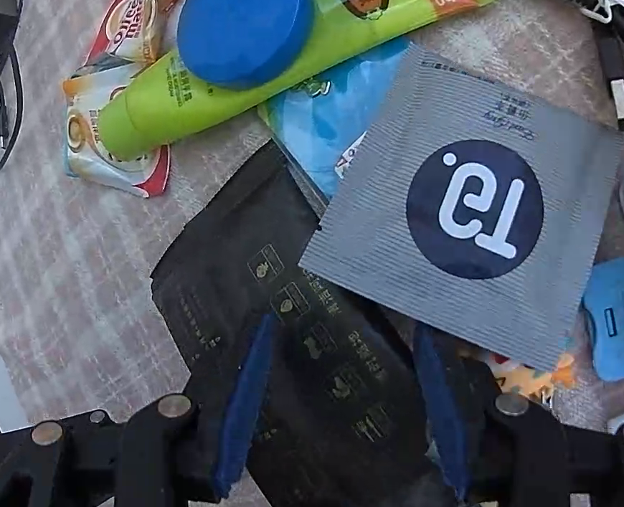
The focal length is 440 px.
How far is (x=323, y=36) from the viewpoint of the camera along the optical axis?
128mm

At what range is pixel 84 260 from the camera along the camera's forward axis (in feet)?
0.672

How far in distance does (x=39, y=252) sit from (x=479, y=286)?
0.235 m

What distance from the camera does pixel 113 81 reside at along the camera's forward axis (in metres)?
0.174

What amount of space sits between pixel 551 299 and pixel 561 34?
0.082m

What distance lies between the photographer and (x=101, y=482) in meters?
0.069

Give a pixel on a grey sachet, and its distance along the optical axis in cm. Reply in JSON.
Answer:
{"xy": [455, 210], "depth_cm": 10.9}

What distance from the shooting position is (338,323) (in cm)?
12.8

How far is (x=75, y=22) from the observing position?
0.209 metres

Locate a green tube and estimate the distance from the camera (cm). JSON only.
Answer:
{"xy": [343, 11], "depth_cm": 12.6}

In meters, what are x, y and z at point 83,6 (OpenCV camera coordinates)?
(-0.139, -0.141, 0.206)

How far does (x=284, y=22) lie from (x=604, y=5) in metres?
0.096

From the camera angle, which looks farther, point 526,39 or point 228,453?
point 526,39

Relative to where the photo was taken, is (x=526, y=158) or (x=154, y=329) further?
(x=154, y=329)

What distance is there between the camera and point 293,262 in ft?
0.447

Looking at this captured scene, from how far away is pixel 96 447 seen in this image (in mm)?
73

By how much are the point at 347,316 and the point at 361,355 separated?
1.2 cm

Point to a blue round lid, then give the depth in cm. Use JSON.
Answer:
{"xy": [244, 16], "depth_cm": 12.4}

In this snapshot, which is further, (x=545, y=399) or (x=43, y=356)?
(x=43, y=356)

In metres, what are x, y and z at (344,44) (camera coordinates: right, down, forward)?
(0.010, -0.065, 0.127)
